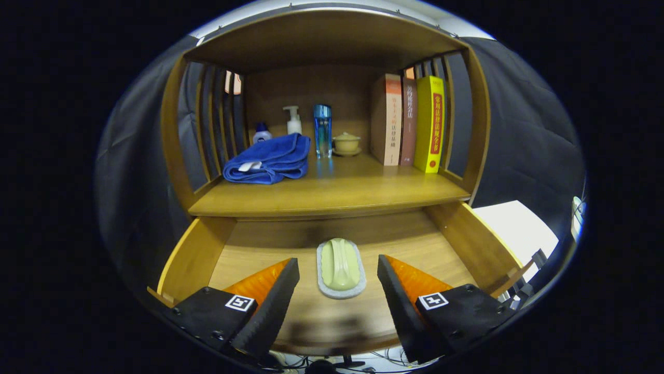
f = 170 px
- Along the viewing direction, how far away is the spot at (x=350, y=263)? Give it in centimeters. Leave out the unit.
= 24.9
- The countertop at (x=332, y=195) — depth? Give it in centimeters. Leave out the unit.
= 27.3
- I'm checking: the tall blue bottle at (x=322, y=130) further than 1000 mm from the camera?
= no
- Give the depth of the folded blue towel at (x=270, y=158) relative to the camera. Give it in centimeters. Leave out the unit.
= 32.1
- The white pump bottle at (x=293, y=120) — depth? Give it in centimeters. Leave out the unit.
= 46.1
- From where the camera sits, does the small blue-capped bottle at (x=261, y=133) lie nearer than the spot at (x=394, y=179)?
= no
